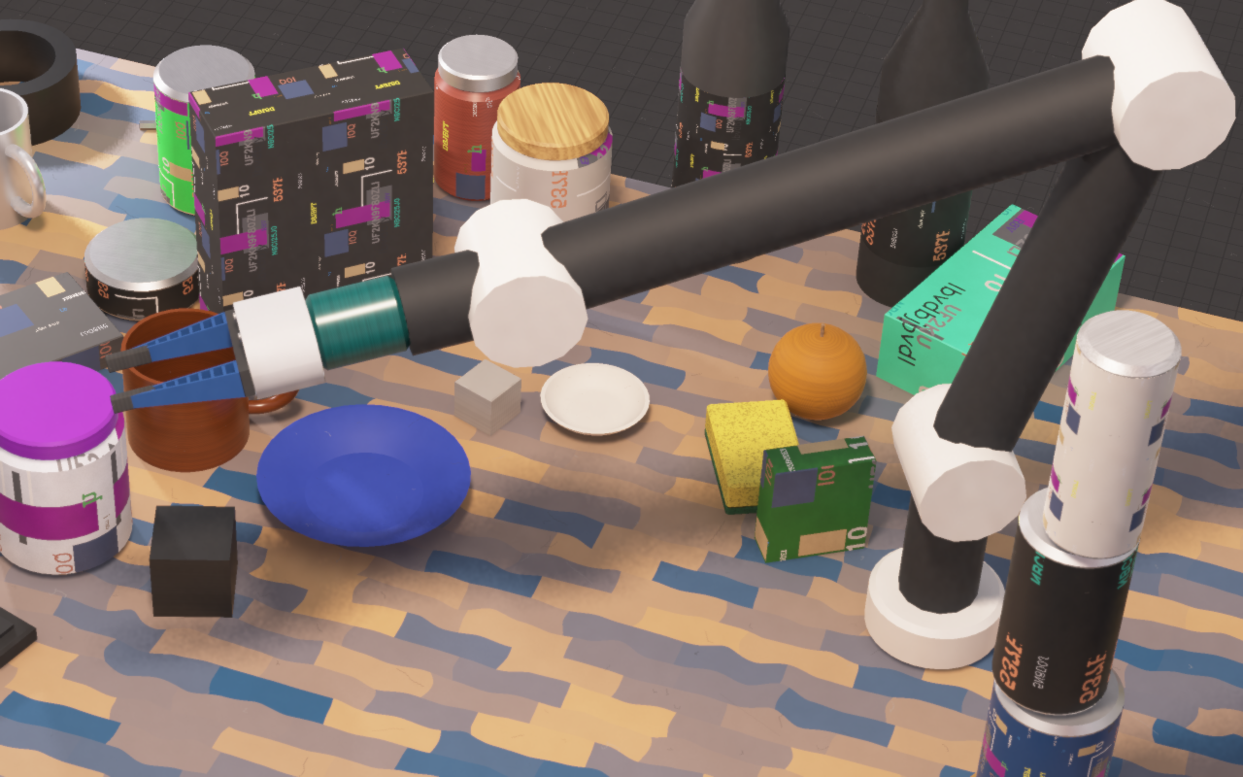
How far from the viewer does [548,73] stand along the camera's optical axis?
12.886 ft

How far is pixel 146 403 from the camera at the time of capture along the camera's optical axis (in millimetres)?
1624

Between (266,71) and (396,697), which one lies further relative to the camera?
(266,71)

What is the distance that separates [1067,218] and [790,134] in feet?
7.162

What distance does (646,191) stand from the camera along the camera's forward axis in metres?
2.246

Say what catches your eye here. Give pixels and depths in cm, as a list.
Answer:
- block [193, 561]: 183.9 cm
- jar [61, 469]: 183.0 cm

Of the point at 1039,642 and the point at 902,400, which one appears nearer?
the point at 1039,642

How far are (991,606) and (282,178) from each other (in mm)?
549

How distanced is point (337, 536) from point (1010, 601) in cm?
50.2

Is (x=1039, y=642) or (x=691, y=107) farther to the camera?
(x=691, y=107)

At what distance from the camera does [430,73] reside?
3.914 meters

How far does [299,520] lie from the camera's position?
1924mm

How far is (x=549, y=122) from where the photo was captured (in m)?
2.096

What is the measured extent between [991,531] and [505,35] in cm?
229.9

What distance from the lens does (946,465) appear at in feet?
5.783

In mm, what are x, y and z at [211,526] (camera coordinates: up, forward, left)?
(-88, 1862, 261)

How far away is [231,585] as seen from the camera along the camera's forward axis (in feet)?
6.099

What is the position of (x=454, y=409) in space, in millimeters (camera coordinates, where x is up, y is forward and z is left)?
(-14, 2028, 115)
